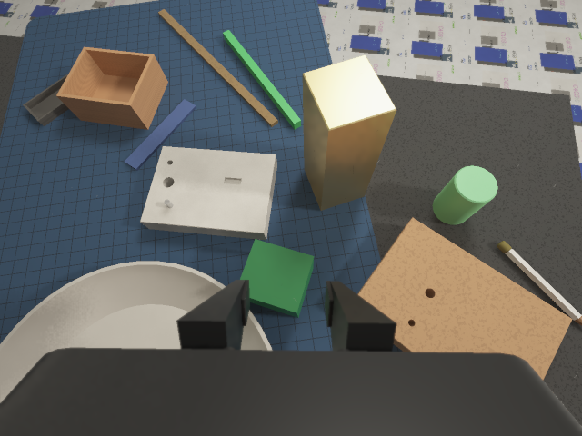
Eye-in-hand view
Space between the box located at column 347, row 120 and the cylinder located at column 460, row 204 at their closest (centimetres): 6.9 cm
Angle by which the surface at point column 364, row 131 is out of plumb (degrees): 0 deg
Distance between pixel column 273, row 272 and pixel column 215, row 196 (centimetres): 10.6 cm
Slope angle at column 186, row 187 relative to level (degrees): 0 deg
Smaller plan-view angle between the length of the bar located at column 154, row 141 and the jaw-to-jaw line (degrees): 57 deg
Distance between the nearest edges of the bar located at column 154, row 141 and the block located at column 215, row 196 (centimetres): 1.9 cm
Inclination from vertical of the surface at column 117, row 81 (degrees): 88 deg
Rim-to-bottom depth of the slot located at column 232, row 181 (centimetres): 0.4 cm
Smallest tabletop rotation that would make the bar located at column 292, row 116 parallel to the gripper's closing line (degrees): 57 deg
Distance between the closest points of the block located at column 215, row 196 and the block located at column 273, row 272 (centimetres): 1.4 cm
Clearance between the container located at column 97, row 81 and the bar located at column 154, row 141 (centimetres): 0.9 cm
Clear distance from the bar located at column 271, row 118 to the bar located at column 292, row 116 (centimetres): 1.0 cm
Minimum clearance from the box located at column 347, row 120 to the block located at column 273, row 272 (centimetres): 6.0 cm
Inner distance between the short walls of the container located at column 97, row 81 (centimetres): 7.9 cm
